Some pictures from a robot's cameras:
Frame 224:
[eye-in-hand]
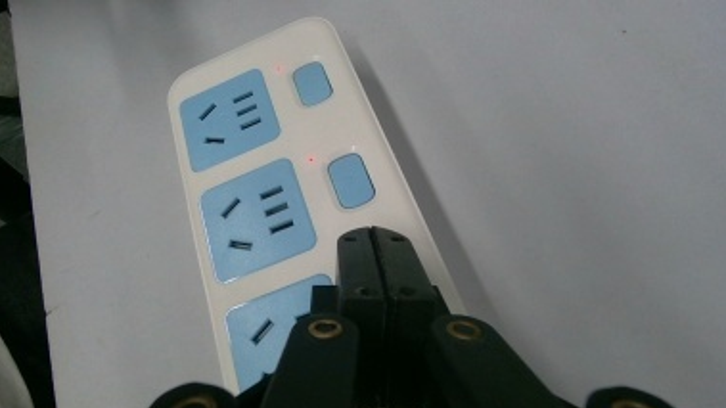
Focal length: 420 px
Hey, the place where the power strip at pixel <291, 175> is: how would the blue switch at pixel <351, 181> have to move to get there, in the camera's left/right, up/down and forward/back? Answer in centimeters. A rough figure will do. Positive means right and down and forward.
[-2, +0, +1]
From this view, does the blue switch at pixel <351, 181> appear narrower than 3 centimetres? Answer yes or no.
yes
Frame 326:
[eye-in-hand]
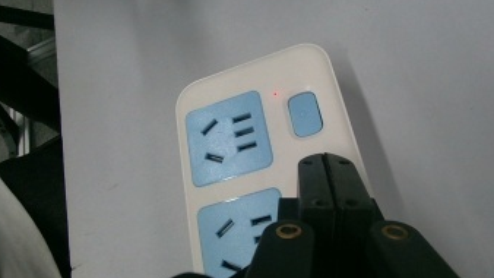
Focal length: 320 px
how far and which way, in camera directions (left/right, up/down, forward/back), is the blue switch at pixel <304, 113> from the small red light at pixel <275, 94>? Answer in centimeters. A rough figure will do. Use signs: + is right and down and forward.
[+1, +1, -1]
